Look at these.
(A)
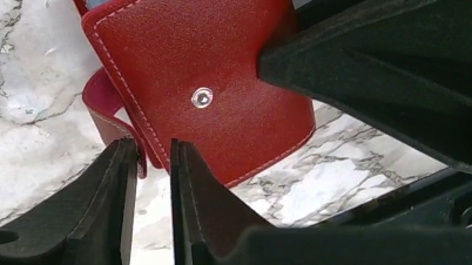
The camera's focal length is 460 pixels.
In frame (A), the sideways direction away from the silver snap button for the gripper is left.
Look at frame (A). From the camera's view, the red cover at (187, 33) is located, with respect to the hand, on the right.
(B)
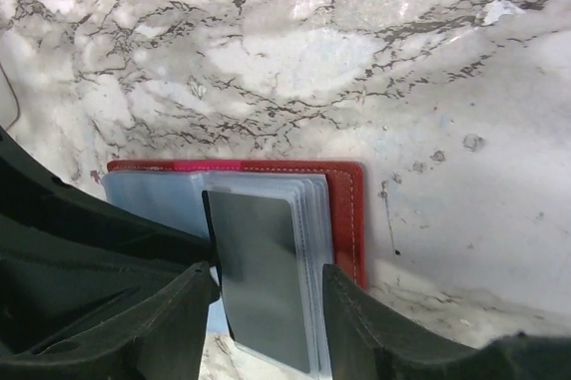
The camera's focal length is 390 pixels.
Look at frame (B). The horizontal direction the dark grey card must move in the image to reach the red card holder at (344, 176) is right.
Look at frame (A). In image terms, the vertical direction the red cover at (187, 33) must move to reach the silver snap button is down.
